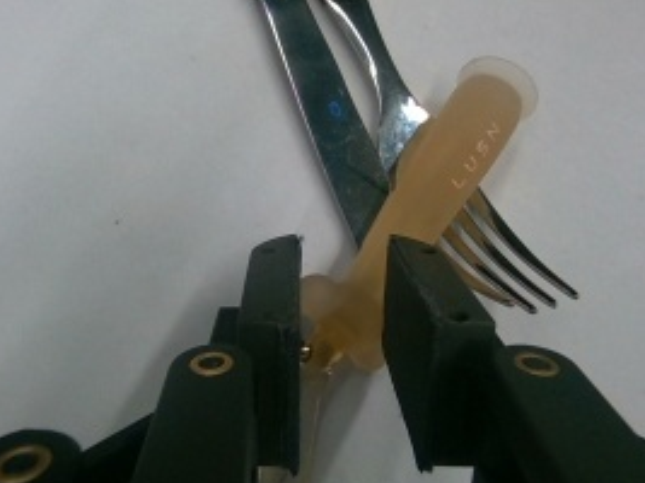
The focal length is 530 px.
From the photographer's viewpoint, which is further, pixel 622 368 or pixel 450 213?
pixel 622 368

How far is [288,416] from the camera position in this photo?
0.243ft

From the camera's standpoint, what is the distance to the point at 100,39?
140 mm

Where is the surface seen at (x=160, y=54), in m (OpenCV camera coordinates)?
(-0.044, -0.051, 0.142)

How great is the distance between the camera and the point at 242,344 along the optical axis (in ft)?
0.239

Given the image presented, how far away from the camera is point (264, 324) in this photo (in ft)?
0.237

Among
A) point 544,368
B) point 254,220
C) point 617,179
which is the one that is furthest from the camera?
point 617,179

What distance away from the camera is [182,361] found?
6.7 cm

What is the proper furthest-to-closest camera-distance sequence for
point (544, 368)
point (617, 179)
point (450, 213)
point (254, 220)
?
point (617, 179)
point (254, 220)
point (450, 213)
point (544, 368)

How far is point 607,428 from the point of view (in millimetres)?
58

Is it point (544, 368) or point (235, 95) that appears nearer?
point (544, 368)

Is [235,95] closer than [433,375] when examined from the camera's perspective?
No

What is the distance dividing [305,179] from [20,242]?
0.070 meters

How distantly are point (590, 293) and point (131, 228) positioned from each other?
0.377 ft

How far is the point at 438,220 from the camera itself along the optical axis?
0.107 metres

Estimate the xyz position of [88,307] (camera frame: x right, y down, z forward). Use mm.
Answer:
(-53, 15, 115)

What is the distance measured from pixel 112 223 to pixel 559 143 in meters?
0.122

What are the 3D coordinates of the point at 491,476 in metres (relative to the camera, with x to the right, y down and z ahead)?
(0.022, 0.030, 0.068)

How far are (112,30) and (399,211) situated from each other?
9.7cm

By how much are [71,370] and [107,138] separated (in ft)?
0.189

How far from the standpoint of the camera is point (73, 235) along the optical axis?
120 millimetres

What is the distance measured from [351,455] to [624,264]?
0.087 metres

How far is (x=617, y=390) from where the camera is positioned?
5.00 inches
